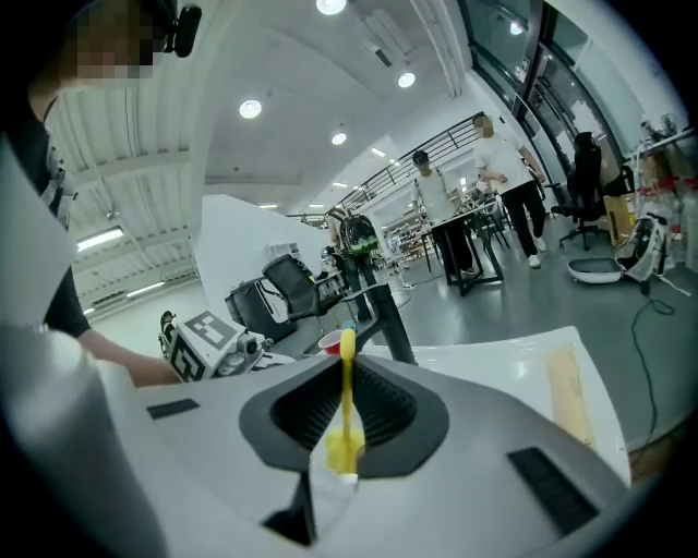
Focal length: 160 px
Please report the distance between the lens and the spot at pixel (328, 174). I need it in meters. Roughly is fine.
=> I'd say 7.0m.
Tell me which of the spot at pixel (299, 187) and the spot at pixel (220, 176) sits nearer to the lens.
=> The spot at pixel (220, 176) is nearer.
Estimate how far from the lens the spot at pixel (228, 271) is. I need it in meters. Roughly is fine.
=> It's roughly 2.7m from the lens.
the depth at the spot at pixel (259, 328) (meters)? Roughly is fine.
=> Approximately 2.3m.
